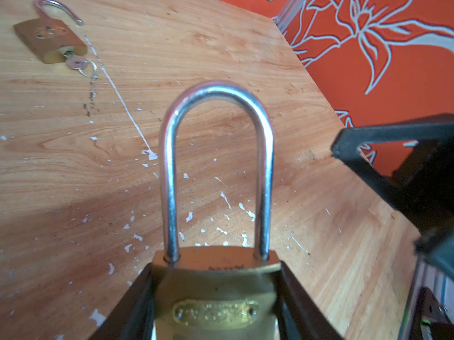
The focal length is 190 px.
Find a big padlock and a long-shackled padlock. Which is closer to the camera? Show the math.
Big padlock: at (45, 33), depth ≈ 19.8 cm
Long-shackled padlock: at (191, 293), depth ≈ 7.0 cm
Comparison: 7.0 < 19.8
Closer to the camera: long-shackled padlock
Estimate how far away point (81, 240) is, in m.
0.154
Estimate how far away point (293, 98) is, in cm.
45.1
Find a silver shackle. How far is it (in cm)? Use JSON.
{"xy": [215, 89], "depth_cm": 7.0}
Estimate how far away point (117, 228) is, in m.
0.169
